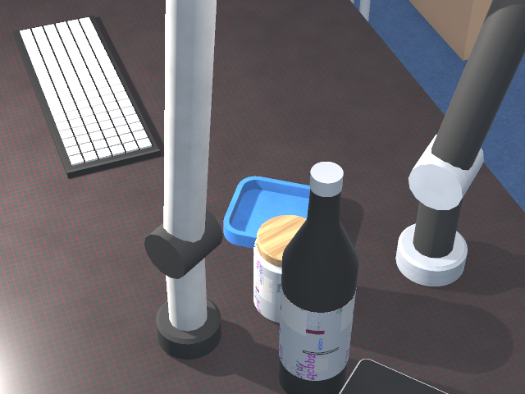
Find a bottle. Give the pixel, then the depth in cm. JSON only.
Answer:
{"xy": [317, 293], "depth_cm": 98.3}

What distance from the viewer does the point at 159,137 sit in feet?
4.694

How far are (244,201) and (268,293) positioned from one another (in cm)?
21.0

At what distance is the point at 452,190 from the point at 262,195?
0.994ft

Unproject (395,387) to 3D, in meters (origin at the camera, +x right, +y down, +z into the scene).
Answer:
(0.145, 0.208, 1.110)

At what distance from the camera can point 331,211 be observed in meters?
0.941

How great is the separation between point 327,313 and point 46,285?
393 millimetres

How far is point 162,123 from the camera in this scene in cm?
145.3

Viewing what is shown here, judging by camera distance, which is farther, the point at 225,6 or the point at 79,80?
the point at 225,6

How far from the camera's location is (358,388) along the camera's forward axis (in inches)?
43.65

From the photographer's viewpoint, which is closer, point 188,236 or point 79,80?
point 188,236

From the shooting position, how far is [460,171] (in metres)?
1.116

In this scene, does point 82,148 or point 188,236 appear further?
point 82,148

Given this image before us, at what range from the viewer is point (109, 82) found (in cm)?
149.5

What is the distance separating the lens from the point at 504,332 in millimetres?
1180

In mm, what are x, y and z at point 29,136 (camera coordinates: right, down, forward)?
(-328, -85, 1429)

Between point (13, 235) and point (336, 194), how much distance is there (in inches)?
20.70

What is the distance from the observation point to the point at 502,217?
4.329ft
